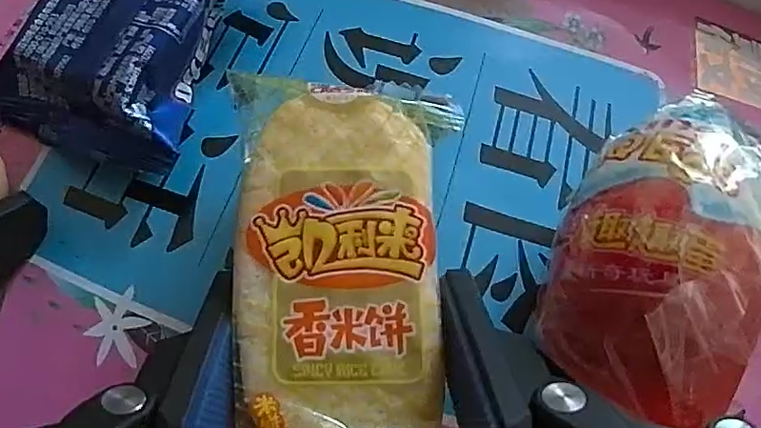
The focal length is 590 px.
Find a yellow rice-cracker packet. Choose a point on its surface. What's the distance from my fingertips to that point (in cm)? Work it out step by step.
Where the fingertips would meet: at (352, 298), depth ≈ 12.9 cm
Yellow rice-cracker packet: at (334, 263), depth ≈ 10.7 cm
Ahead = object depth - fingertip depth = 10.7 - 12.9 = -2.2 cm
Right of the fingertips ≈ -0.4 cm
Down from the fingertips ≈ -1.3 cm
Total distance = √(ahead² + right² + down²) = √((-2.2)² + (-0.4)² + (-1.3)²) = 2.6 cm
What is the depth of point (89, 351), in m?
0.123
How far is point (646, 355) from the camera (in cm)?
8.8
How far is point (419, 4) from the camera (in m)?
0.178
